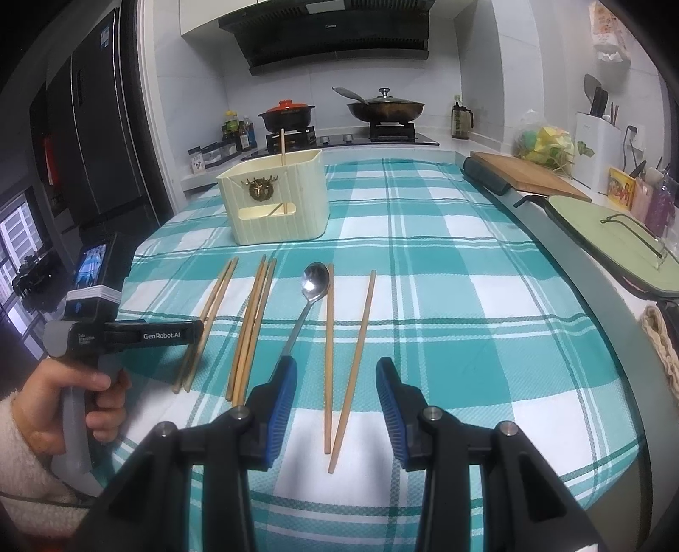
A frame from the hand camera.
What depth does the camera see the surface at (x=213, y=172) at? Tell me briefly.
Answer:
81.6 cm from the camera.
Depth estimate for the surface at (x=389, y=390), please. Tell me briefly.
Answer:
9.3 cm or so.
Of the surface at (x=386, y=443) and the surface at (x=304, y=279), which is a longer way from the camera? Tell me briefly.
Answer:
Looks like the surface at (x=304, y=279).
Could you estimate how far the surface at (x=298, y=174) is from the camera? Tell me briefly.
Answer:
I'd estimate 33.3 cm.
